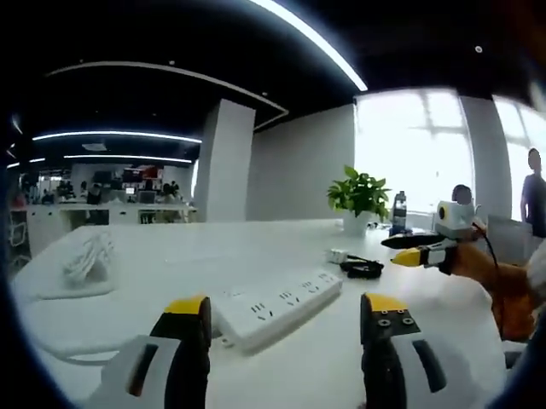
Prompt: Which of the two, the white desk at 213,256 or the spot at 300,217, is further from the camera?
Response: the spot at 300,217

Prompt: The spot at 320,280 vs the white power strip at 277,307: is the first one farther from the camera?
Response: yes

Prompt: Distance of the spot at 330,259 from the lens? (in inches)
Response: about 17.1 in

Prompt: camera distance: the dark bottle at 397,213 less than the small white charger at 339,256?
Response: no

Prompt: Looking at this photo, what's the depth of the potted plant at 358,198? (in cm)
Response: about 86.6 cm

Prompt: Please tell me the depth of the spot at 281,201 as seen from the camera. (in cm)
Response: about 338.7 cm

